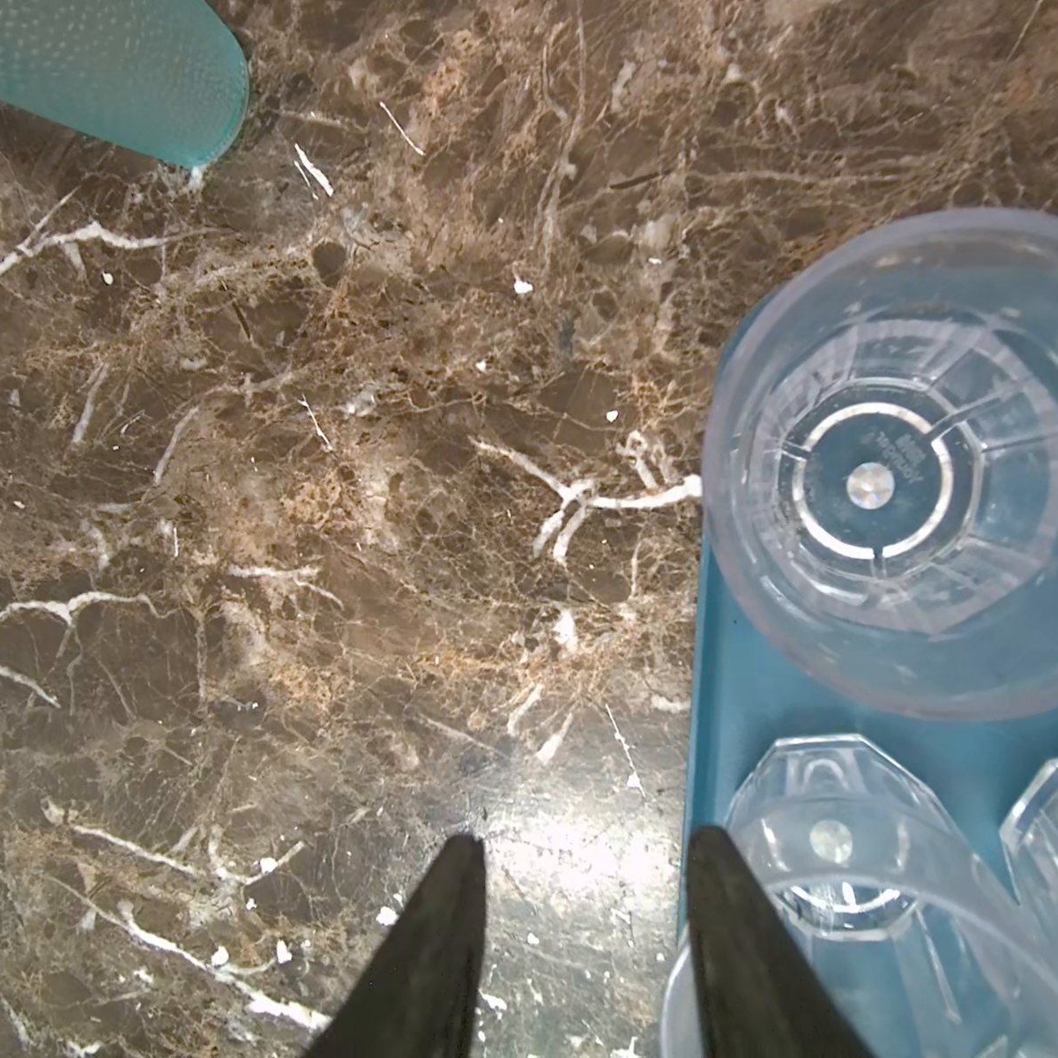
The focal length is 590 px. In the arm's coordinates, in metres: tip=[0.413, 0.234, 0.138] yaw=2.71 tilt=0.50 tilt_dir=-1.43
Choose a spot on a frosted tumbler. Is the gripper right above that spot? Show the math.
Frosted tumbler: at (972, 435)
Going straight down, the gripper lands at: (686, 659)
Offset right in the picture ≈ 0.085 m
Offset up in the picture ≈ 0.072 m
Picture right, in the arm's axes = (cos(yaw), sin(yaw)) = (cos(2.71), sin(2.71)) = (-0.908, 0.418)
Picture up, in the arm's axes = (-sin(yaw), cos(yaw)) = (-0.418, -0.908)
Move = offset right · picture right + offset up · picture up = 0.085 · (-0.908, 0.418) + 0.072 · (-0.418, -0.908) = (-0.107, -0.030) m
Goal = tip + move = (0.413, 0.234) + (-0.107, -0.030) = (0.306, 0.204) m
Distance to move = √((-0.107)² + (-0.030)²) = 0.111 m
Lined up (within 0.02 m)? 0.111 ≥ 0.02, so no
